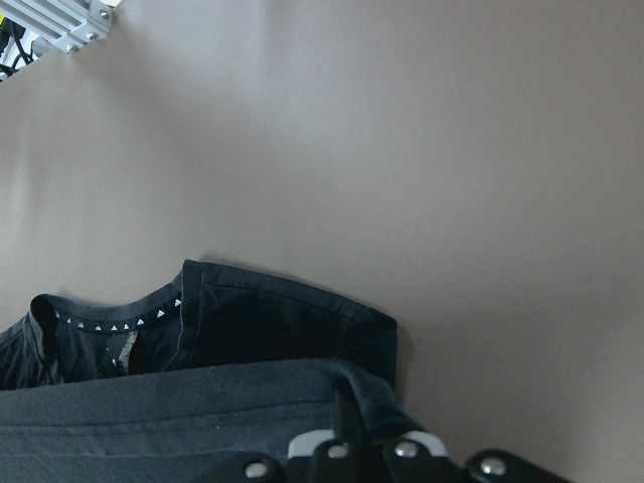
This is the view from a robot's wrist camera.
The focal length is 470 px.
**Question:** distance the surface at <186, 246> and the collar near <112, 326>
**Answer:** Approximately 3.8 inches

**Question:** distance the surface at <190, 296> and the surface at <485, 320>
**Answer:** Approximately 8.3 inches

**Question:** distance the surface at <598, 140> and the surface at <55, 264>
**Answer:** Approximately 19.3 inches

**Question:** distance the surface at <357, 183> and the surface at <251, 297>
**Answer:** Approximately 4.4 inches

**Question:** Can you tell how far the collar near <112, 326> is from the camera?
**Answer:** Approximately 15.8 inches

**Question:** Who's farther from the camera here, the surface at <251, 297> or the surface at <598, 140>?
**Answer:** The surface at <251, 297>

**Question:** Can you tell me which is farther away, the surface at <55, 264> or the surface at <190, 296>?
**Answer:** The surface at <55, 264>

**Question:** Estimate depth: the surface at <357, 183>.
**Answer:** Approximately 12.7 inches

